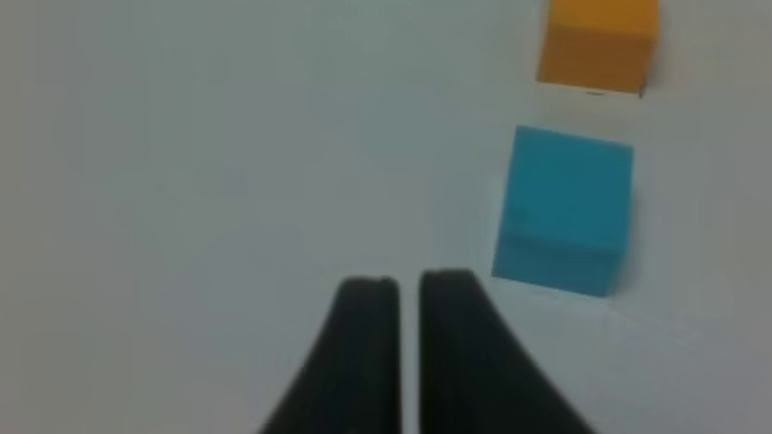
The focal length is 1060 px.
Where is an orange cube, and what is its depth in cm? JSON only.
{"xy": [601, 30], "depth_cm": 39.3}
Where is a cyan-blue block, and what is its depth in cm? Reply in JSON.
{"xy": [566, 216], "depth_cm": 35.1}
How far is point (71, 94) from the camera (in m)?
0.42
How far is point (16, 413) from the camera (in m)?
0.35
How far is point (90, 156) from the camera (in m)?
0.40
